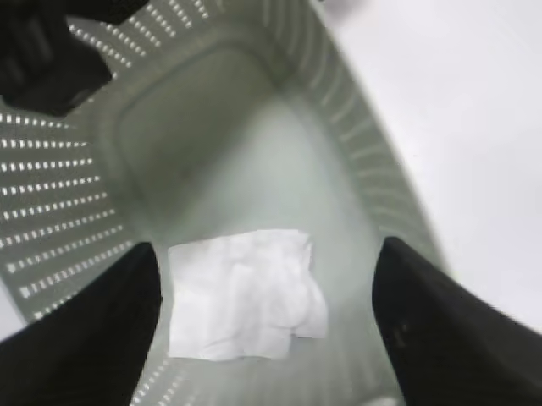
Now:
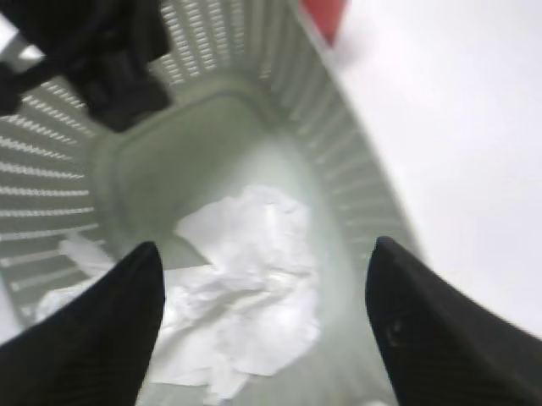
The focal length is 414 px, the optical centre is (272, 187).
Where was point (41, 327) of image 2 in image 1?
on the gripper
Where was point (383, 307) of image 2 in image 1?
on the gripper
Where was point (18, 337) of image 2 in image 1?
on the gripper
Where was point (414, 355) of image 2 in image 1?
on the gripper
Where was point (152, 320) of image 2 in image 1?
on the gripper
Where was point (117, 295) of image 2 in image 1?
on the gripper
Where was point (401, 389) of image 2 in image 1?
on the gripper
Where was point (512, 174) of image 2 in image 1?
out of view
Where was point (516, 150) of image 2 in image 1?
out of view
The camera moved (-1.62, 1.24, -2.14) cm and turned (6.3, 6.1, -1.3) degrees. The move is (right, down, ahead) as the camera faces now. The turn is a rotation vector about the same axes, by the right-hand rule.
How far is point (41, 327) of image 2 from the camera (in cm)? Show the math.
In image 1: it moves with the camera, so can't triangulate
Depth ~ 7.7 cm
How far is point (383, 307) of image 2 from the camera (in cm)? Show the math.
In image 1: it moves with the camera, so can't triangulate
Depth ~ 10.9 cm
